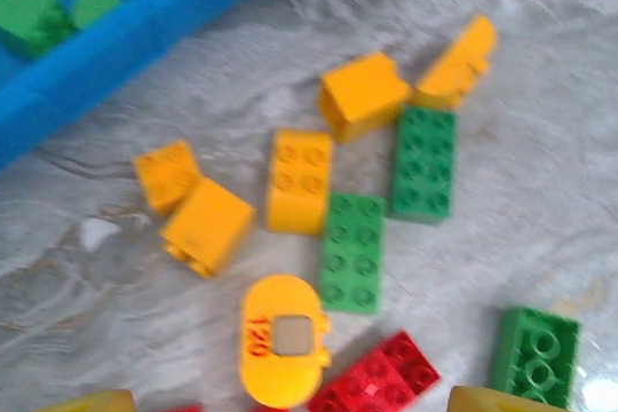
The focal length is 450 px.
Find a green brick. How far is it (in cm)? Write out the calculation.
Position in the image: (354, 226)
Edges: (347, 311), (356, 195)
Apparent size = sqrt((356 - 347)^2 + (311 - 195)^2) = 116 px
Real size ≈ 6.3 cm
Depth = focal length * real size / apparent size = 450 * 6.3 / 116 = 24.4 cm
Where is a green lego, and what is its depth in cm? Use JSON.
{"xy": [537, 346], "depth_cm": 23.3}
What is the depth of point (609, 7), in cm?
29.6
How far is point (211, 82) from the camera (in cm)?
28.0
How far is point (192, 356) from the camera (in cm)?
24.4
